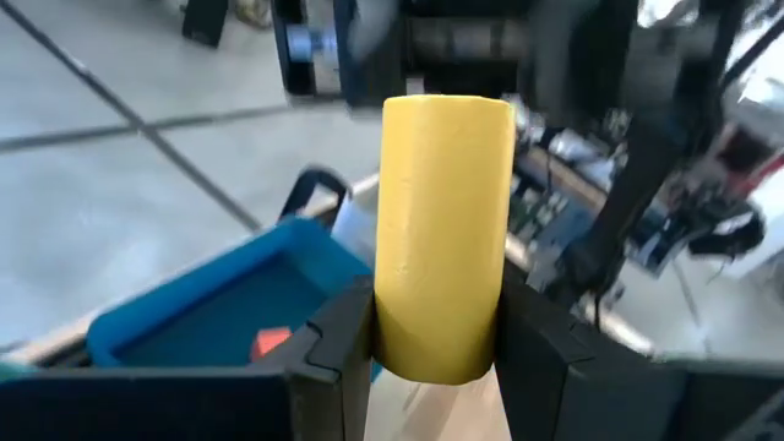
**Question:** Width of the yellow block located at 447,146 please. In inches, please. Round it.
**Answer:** 1 in.

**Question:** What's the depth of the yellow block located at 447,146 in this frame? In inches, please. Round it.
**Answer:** 3 in.

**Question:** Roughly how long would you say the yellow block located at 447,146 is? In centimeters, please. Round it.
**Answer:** 6 cm.

